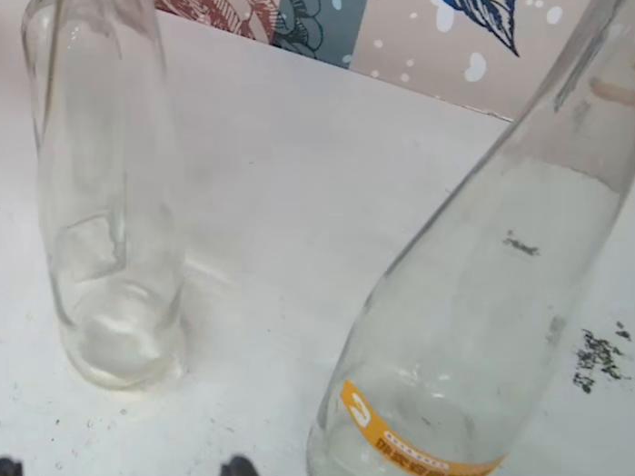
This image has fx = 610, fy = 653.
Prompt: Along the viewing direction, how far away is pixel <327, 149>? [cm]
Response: 57.5 cm

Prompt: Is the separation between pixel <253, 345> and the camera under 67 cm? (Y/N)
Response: Y

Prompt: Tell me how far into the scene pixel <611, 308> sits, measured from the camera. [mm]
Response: 531 mm

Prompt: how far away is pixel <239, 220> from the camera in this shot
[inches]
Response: 19.8 in

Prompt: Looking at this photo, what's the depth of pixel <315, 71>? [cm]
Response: 64.5 cm

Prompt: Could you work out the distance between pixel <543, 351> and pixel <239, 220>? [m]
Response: 0.282 m

